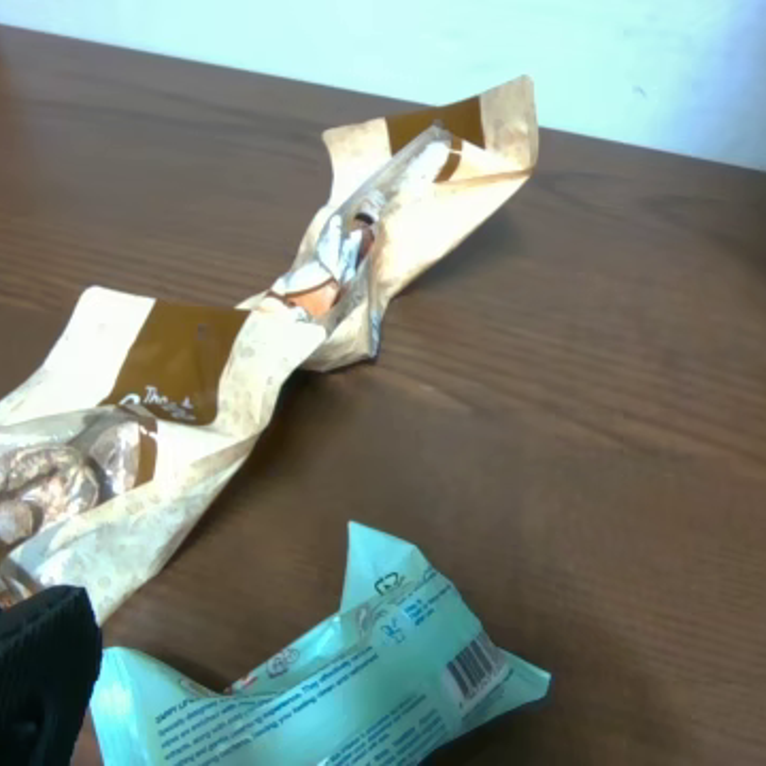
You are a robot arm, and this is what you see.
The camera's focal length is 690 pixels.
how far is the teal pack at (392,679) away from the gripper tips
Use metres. The fingertips are 0.104 metres from the teal pack at (392,679).
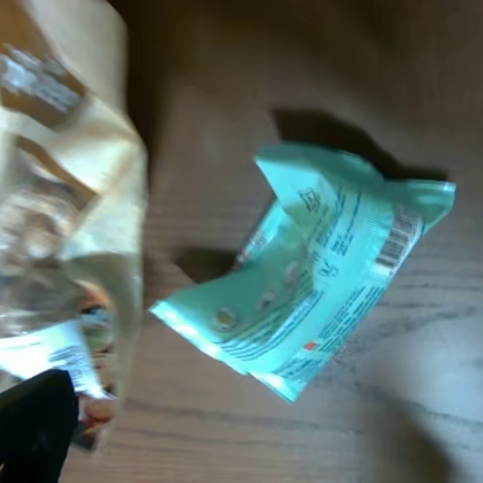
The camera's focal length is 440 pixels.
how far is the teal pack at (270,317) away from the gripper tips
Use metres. The fingertips are 0.083 metres from the teal pack at (270,317).
